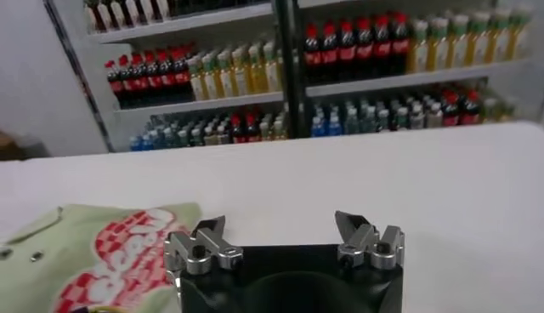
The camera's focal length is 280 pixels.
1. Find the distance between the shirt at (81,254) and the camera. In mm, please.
376 mm.
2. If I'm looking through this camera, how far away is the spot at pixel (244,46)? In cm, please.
135.2 cm.
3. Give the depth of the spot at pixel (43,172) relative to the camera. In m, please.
0.652 m.
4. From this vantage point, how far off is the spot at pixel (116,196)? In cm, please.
50.6 cm.
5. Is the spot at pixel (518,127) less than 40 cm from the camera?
No.
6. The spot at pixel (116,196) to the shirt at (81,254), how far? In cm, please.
14.6 cm.
